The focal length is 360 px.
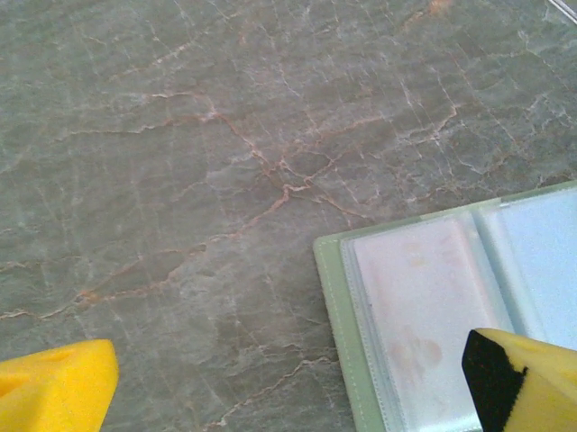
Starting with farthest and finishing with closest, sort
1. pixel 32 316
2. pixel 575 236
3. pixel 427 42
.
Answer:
pixel 427 42
pixel 32 316
pixel 575 236

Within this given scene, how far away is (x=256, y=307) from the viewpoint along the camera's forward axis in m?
0.183

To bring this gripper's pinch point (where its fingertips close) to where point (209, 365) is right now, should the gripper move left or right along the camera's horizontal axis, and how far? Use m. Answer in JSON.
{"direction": "left", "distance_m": 0.039}

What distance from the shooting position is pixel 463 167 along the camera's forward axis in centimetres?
19.2

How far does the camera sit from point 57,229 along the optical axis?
0.203 metres

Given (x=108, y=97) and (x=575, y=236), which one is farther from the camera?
(x=108, y=97)

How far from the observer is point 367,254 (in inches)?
7.14

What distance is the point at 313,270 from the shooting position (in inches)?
7.31

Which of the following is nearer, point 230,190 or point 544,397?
point 544,397

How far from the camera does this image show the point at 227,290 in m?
0.187

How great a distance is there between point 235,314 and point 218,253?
3.4 centimetres

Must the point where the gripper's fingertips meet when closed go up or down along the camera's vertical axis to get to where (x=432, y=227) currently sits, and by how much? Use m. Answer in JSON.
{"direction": "up", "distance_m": 0.030}

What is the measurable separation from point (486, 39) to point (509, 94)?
38mm

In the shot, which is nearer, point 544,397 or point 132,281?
point 544,397

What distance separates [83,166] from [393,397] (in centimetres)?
21.2

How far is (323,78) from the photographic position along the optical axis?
21.2 cm

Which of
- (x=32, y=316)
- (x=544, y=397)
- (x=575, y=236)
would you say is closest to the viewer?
(x=544, y=397)

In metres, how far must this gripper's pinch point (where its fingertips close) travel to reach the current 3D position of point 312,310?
0.089

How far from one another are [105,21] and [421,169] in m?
0.226

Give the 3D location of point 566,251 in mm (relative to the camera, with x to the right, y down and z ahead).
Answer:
(137, 17, 171)

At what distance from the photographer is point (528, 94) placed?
0.653 ft

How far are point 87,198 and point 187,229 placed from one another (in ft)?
0.212

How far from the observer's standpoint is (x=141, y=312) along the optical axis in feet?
0.615

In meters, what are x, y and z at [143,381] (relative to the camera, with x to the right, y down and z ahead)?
(-0.071, 0.084, 0.179)

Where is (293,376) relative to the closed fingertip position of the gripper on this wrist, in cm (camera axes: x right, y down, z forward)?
(0.3, 4.4, 8.0)

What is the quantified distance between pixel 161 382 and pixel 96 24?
0.230 m

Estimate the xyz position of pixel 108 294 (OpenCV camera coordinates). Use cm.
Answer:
(-9.5, 4.2, 19.1)
